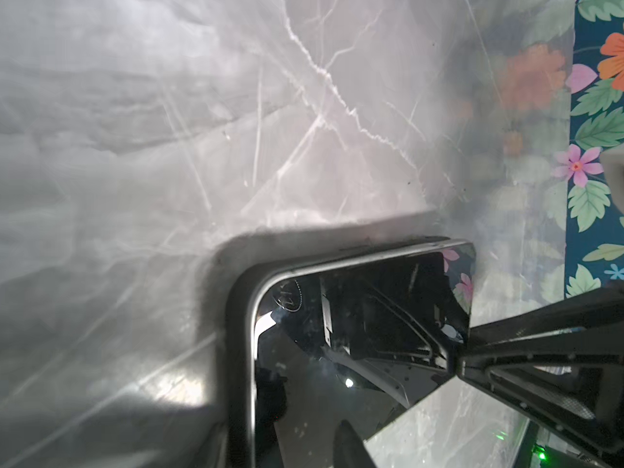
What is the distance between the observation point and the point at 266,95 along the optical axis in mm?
101

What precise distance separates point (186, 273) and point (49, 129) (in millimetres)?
41

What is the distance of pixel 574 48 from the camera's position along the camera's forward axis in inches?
20.04

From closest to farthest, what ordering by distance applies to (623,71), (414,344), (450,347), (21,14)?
(21,14)
(414,344)
(450,347)
(623,71)

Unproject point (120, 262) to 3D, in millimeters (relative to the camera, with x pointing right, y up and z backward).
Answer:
(-45, -6, -71)

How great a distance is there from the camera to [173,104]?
0.261 feet

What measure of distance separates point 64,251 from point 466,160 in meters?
0.223

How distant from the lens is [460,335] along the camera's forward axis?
177 millimetres

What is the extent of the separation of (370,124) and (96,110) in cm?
10.4

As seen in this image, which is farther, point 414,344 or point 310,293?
point 414,344

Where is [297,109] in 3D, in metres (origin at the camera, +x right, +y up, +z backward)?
(-0.006, 0.038, -0.111)

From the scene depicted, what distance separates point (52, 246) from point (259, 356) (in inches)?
2.15

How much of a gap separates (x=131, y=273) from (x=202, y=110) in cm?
4.3

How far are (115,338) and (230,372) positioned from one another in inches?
1.29

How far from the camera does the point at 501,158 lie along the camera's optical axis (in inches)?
10.85

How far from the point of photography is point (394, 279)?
13.2 cm

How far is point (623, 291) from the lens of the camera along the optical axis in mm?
175

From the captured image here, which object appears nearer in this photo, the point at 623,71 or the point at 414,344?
the point at 414,344

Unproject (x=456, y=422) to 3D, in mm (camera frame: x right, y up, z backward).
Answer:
(105, -130, -239)

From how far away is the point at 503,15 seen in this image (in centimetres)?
25.6

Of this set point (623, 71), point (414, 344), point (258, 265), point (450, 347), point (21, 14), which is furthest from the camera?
point (623, 71)

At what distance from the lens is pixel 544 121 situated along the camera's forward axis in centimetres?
37.3

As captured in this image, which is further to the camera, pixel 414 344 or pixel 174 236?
pixel 414 344
